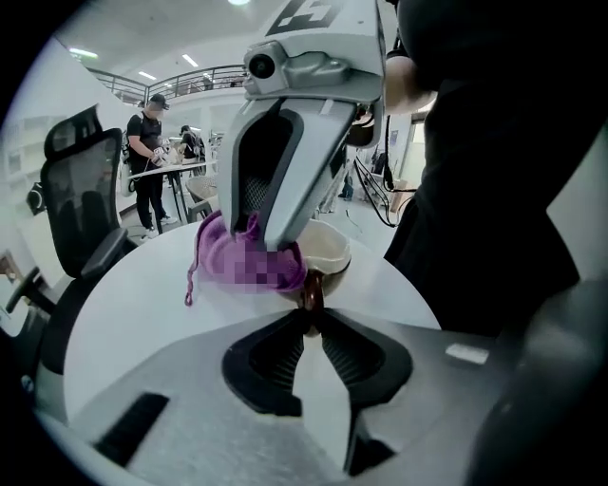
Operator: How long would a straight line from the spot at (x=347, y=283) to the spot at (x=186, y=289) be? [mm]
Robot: ~215 millimetres
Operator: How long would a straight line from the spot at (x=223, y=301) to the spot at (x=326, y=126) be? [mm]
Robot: ~192 millimetres
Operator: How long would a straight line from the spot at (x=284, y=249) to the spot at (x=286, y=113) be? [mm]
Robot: ~103 millimetres
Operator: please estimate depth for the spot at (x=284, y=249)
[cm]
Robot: ~10.2 centimetres
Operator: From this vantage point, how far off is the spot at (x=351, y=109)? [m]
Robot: ~0.074 metres
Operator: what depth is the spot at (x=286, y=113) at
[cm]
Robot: ~8.7 centimetres
